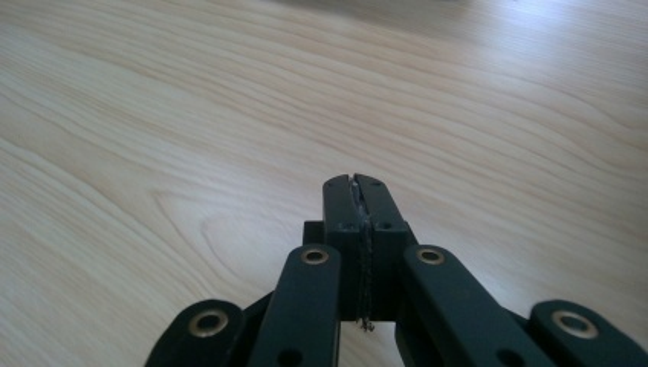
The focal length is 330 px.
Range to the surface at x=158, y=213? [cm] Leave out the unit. 14.1
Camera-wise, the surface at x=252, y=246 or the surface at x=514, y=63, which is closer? surface at x=252, y=246
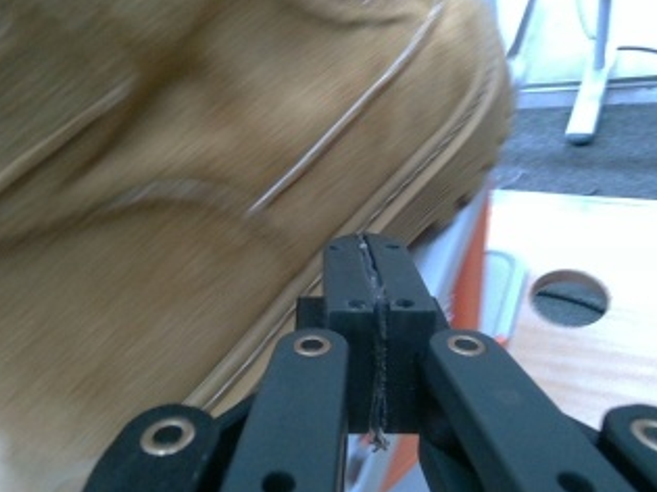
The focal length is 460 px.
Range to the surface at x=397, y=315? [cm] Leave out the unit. 7.9
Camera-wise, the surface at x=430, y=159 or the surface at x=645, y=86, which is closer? surface at x=430, y=159
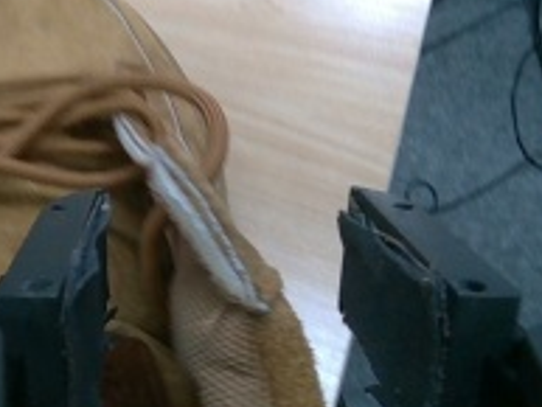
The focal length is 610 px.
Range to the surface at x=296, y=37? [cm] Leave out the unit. 29.9
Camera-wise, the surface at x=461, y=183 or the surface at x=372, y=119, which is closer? surface at x=372, y=119
